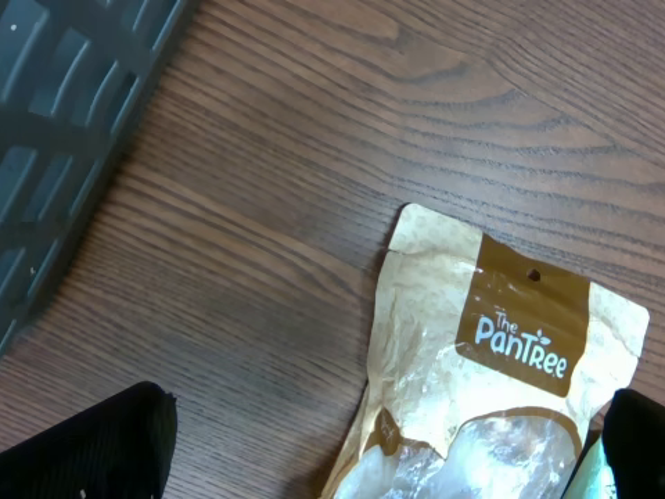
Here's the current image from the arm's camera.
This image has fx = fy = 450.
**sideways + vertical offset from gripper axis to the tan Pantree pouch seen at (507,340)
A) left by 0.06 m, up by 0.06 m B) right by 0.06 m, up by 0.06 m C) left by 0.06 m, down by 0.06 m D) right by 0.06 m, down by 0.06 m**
D)

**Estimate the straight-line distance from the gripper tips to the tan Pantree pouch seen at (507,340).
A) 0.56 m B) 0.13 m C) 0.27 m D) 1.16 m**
B)

